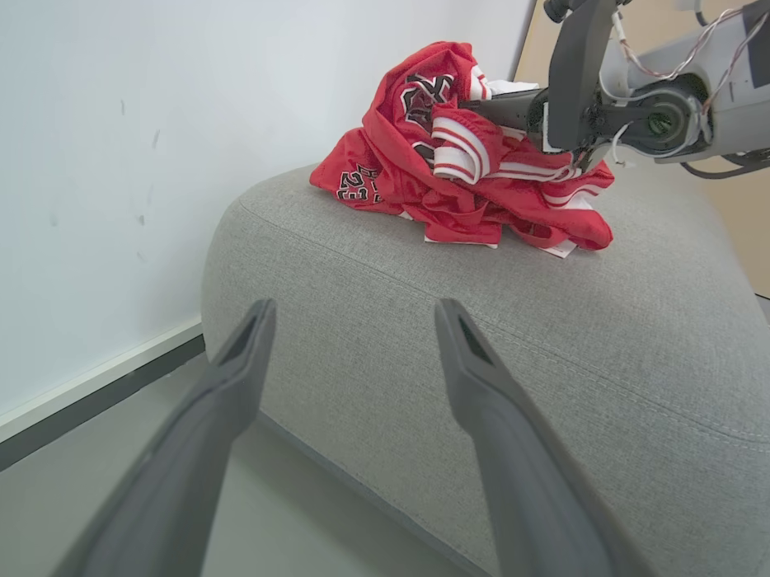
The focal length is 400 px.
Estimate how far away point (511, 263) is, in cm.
33.1
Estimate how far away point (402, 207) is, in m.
0.362
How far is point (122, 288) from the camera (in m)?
0.485
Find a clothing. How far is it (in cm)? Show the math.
Position in the image: (437, 167)
Edge pixels: (373, 101), (561, 243)
Size in the image = sqrt((561 - 373)**2 + (243 - 101)**2) = 236 px
True size ~ 19.6 cm
Distance = focal length * true size / size in the image = 400 * 19.6 / 236 = 33.2 cm
